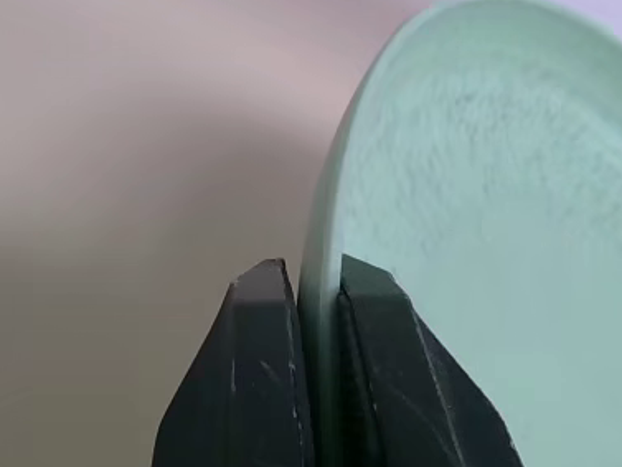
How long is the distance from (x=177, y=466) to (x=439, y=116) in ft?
0.36

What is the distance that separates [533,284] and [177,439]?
0.12 m

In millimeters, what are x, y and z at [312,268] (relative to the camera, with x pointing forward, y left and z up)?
(88, 0, -5)

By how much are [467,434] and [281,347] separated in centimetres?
2.1

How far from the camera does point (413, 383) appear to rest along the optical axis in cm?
7.0

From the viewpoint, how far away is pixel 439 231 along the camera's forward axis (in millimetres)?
142

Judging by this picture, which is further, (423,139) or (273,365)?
(423,139)

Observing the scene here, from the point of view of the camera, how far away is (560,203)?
177 mm

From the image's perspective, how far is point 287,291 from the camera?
8.2cm

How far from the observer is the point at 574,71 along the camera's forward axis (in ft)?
0.61

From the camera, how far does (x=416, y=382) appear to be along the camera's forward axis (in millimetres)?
70

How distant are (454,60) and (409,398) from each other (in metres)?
0.11

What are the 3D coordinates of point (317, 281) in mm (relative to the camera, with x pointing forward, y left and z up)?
(85, -1, -6)

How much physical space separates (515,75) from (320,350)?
119 mm

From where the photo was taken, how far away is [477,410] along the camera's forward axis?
0.07 m

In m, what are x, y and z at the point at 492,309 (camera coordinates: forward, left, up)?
(0.146, -0.039, -0.016)

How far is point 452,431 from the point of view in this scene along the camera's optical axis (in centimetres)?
6.6

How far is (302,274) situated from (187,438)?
0.03 metres

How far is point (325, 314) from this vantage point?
0.268 feet

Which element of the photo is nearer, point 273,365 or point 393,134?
point 273,365
